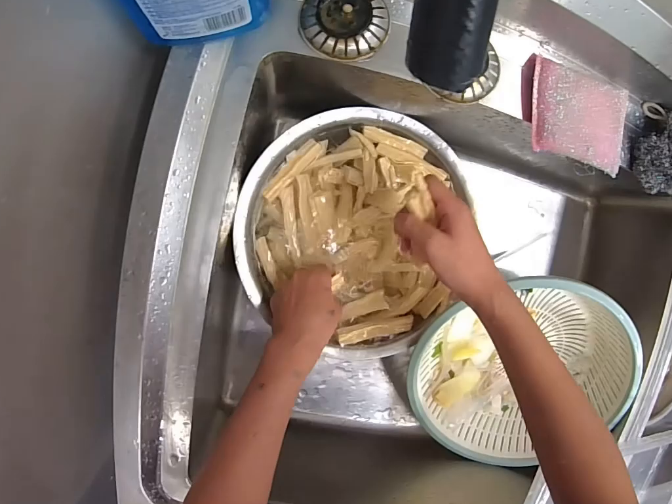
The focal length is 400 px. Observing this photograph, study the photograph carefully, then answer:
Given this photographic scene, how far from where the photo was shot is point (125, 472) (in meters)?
0.308

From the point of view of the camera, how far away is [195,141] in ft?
0.964

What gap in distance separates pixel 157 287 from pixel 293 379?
13.6cm

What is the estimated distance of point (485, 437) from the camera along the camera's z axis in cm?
50.5

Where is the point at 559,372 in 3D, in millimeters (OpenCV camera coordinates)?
(168, 89, 258)

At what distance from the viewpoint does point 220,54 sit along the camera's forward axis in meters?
0.289

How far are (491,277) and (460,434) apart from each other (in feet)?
1.010

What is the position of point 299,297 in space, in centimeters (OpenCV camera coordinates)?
(-3.5, 4.4, 38.5)

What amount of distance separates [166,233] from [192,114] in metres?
0.096

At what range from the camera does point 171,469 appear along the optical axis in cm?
32.2

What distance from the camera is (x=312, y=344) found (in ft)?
1.174

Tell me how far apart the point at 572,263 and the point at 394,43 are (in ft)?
1.438

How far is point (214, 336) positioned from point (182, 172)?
25.7 centimetres

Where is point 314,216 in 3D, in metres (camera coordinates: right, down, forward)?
(-0.023, -0.040, 0.444)

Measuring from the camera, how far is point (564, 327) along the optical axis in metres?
0.471

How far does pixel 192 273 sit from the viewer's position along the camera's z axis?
0.307 metres

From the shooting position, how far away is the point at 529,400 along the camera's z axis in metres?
0.272
